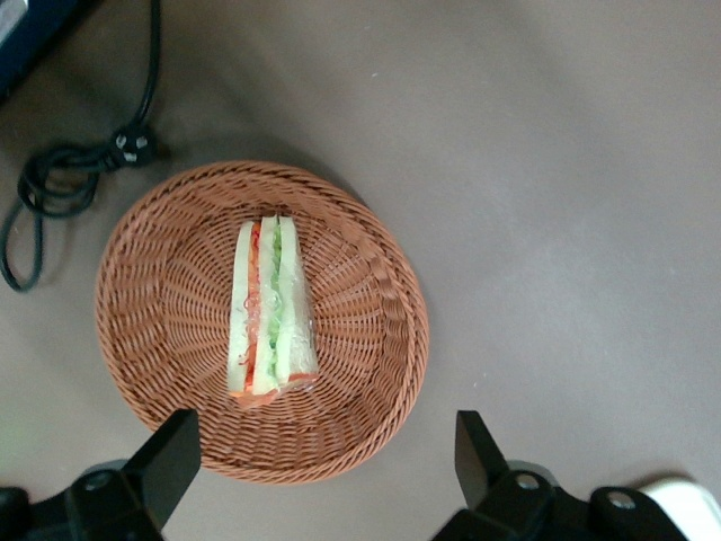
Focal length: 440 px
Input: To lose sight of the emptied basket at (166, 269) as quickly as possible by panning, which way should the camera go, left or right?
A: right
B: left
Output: A
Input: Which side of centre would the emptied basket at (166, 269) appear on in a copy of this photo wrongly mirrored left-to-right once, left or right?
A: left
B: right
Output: B
